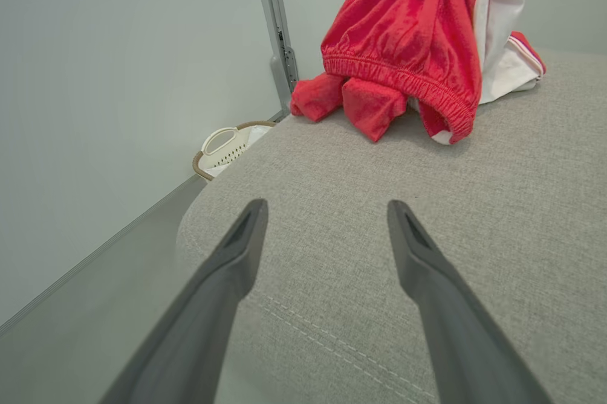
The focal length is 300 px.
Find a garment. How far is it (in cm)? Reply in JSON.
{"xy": [403, 54], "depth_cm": 23.4}
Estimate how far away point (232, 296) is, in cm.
7.5
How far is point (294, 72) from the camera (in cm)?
99.4
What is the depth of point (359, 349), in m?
0.17
